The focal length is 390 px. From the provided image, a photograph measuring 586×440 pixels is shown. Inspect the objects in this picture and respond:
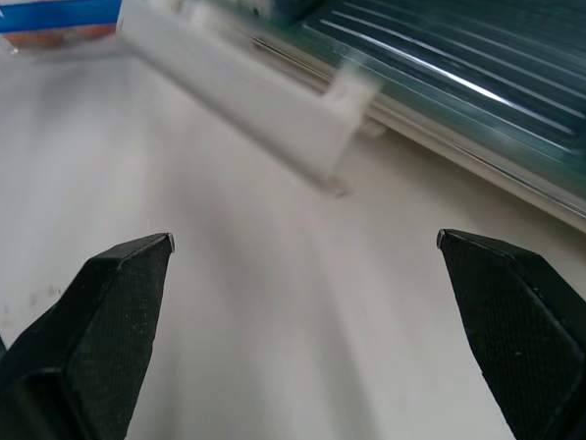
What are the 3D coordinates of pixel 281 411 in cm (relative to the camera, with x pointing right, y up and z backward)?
(-0.5, -8.3, -16.8)

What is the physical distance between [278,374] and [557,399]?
0.13 metres

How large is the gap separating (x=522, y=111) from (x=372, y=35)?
10.4cm

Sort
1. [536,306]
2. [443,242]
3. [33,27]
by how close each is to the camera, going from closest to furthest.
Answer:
[536,306] → [443,242] → [33,27]

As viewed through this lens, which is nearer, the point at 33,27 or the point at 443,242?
the point at 443,242

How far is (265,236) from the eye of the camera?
223 mm

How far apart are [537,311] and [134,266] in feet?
0.24

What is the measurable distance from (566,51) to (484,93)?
0.197 feet

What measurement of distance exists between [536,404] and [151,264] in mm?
79

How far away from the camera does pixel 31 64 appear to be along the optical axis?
369 mm

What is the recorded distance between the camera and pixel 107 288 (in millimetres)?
67

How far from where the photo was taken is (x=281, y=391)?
173 mm

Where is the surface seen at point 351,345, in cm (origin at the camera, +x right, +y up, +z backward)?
(2.7, -5.8, -18.0)

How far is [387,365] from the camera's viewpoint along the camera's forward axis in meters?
0.17

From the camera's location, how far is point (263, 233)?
0.23m

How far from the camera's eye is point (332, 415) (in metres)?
0.16

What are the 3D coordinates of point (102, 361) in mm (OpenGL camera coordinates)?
(-31, -23, -63)

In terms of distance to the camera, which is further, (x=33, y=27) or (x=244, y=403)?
(x=33, y=27)

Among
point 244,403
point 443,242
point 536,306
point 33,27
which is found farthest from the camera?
point 33,27

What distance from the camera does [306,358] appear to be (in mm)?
180

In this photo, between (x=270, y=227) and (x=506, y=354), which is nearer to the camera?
(x=506, y=354)

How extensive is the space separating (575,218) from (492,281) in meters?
0.13

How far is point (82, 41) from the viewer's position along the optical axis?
0.36 m
